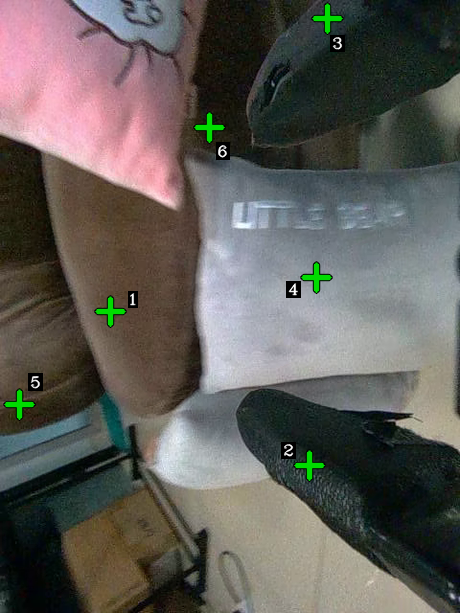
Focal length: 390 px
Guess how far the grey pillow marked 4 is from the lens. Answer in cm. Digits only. 35.3
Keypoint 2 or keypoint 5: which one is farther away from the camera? keypoint 5
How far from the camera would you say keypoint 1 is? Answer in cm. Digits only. 51.6
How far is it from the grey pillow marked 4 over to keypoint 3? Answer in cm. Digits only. 29.5
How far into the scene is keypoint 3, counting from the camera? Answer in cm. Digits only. 6.5
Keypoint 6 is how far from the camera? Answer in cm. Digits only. 37.9
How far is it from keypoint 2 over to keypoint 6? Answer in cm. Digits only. 37.2
